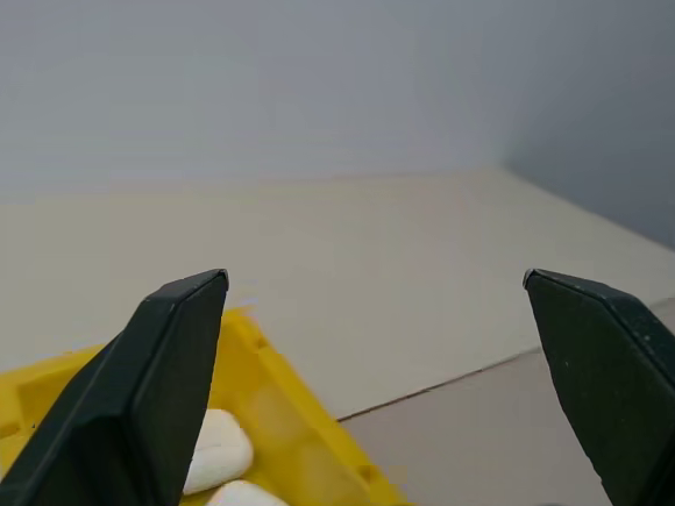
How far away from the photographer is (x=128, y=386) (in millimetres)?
60

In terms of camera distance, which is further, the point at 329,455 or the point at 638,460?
the point at 329,455

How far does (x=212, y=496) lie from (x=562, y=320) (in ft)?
0.66

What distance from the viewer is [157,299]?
0.249ft

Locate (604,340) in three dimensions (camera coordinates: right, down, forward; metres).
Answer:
(0.044, 0.014, 0.075)

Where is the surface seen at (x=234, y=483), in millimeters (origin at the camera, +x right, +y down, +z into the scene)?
(-48, 107, 207)

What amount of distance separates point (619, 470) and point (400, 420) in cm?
23.1

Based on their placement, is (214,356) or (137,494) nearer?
(137,494)

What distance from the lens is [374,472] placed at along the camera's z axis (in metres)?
0.18

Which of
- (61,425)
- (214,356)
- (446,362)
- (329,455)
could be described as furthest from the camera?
(446,362)

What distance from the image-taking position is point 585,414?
79 millimetres

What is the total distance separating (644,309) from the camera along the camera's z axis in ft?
0.24

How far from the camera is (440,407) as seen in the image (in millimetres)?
305

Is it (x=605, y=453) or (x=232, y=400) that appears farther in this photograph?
(x=232, y=400)

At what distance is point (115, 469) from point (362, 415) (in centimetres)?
24.3

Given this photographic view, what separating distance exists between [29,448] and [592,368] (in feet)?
0.28

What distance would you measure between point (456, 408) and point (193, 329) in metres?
0.27

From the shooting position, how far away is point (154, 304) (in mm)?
75

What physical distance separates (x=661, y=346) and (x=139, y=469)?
0.08 m

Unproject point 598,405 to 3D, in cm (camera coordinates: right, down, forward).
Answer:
(4.4, 2.6, 7.6)

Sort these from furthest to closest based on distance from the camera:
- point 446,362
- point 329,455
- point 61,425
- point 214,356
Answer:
point 446,362 → point 329,455 → point 214,356 → point 61,425

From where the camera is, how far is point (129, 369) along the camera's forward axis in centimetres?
6.2

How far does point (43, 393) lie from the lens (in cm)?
18.6
